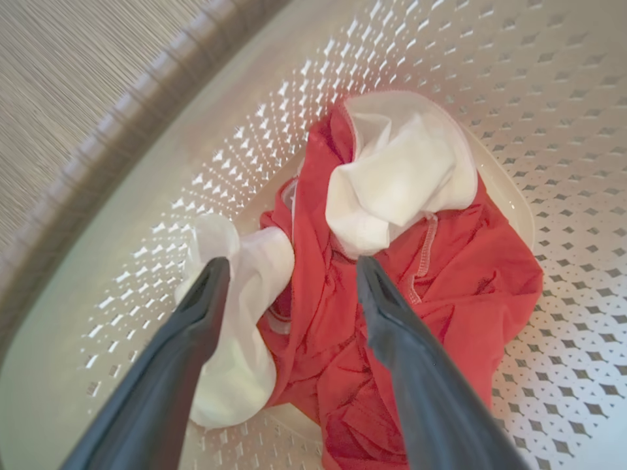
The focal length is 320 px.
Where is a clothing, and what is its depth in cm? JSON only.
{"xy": [237, 379], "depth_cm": 15.0}
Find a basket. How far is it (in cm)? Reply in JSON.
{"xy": [565, 80], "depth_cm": 14.9}
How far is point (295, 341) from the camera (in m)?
0.178
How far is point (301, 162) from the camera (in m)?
0.196
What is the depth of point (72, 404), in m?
0.112
